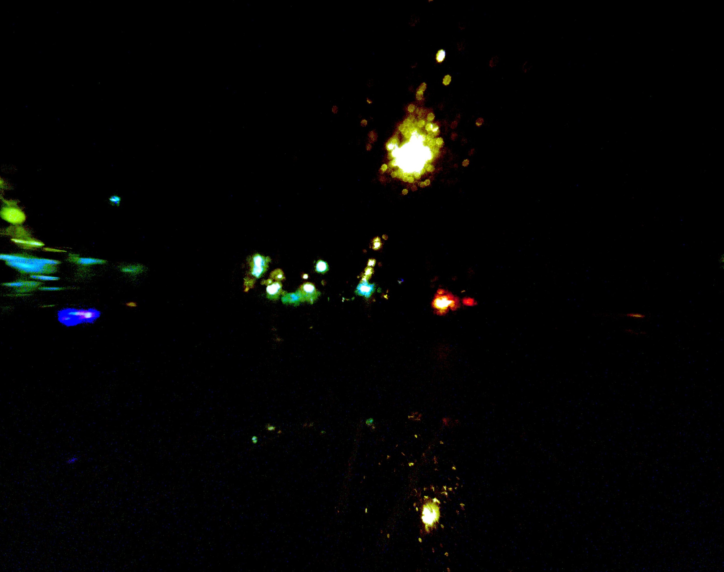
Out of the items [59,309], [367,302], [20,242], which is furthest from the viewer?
[367,302]

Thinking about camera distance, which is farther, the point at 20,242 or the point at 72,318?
the point at 72,318

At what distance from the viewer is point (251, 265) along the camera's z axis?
21.4 m

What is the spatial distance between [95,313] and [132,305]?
3.13 ft

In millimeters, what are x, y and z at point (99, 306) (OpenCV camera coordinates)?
(-5257, 354, 5054)

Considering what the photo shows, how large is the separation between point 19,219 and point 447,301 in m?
8.97

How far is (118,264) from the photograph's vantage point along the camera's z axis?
516cm

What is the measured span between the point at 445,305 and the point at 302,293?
57.6ft

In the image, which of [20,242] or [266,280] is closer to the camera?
[20,242]

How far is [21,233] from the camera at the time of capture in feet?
11.3

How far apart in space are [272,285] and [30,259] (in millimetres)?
18261

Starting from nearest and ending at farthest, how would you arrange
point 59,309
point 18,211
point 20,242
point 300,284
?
point 18,211, point 20,242, point 59,309, point 300,284

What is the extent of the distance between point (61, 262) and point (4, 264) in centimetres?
54

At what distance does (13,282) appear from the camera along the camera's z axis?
13.0 feet

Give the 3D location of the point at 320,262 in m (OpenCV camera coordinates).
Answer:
(-4.21, -2.53, 24.99)

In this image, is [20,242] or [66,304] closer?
[20,242]

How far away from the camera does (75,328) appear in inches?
182

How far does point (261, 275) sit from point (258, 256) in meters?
4.78

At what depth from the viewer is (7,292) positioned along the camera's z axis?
3.71m

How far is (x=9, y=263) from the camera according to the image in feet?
12.0

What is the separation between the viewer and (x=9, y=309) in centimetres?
377

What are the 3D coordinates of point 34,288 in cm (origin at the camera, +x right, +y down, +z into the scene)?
(-525, 0, 405)

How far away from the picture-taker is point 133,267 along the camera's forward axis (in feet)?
18.3
